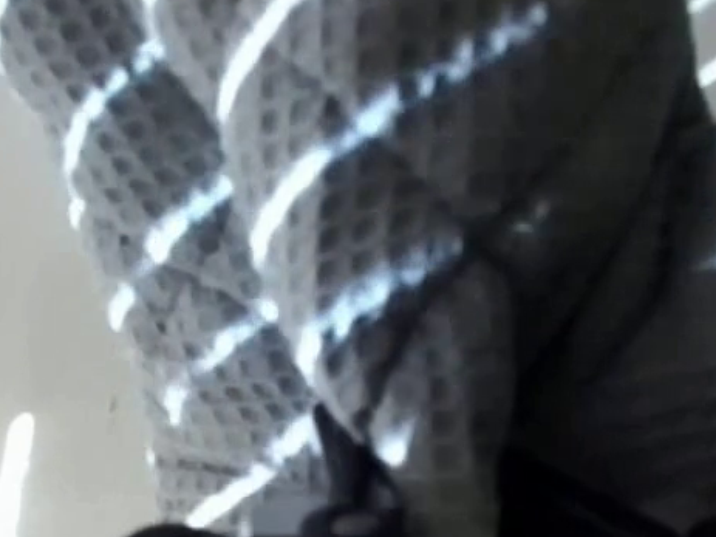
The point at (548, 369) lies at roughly 5.7 in from the camera.
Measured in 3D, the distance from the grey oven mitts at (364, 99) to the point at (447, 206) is 0.6 in.
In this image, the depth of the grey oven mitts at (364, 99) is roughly 5.0 in.
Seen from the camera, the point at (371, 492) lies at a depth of 5.4 in.
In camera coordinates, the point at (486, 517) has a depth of 5.3 in.
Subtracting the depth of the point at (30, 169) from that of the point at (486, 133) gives -7.3 in.
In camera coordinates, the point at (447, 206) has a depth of 5.1 in.
